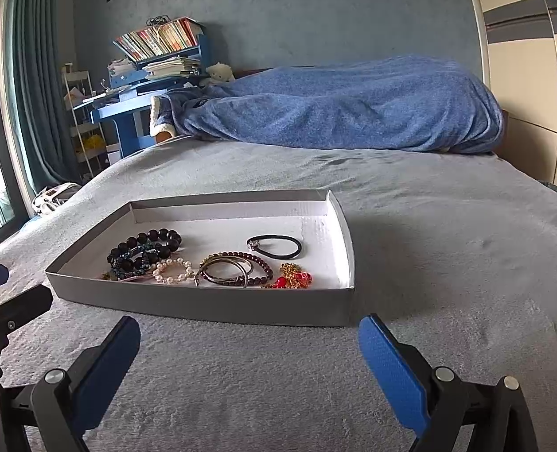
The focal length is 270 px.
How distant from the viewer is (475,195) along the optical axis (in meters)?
0.432

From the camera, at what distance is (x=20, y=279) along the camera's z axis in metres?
0.244

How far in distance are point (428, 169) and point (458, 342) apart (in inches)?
21.23

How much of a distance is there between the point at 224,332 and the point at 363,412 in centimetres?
11.5

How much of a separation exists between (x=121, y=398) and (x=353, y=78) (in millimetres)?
1202

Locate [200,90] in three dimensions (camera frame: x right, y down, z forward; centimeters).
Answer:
(-36.8, -67.6, 119.3)

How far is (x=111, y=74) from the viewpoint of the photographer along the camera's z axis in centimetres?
148.4

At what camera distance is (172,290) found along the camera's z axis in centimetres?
18.4

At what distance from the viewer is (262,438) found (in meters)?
0.114

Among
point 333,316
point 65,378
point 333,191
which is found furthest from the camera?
point 333,191

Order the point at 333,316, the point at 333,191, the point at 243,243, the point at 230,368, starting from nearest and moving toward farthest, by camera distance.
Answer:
1. the point at 230,368
2. the point at 333,316
3. the point at 243,243
4. the point at 333,191

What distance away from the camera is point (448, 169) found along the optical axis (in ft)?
1.958

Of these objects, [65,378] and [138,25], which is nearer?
[65,378]

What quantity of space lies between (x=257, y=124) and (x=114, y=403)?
97.7 cm

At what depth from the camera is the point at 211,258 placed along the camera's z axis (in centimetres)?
26.8

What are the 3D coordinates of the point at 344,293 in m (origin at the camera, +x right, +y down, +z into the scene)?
(0.044, 0.044, 0.173)

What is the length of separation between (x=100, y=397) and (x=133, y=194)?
1.758 feet

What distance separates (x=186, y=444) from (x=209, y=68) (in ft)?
5.990

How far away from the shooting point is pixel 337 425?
11.9 cm

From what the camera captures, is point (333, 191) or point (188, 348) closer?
point (188, 348)

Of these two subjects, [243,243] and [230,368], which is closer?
[230,368]

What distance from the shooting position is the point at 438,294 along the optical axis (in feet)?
0.690

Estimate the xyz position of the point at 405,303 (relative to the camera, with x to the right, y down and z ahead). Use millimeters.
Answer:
(108, 63, 205)
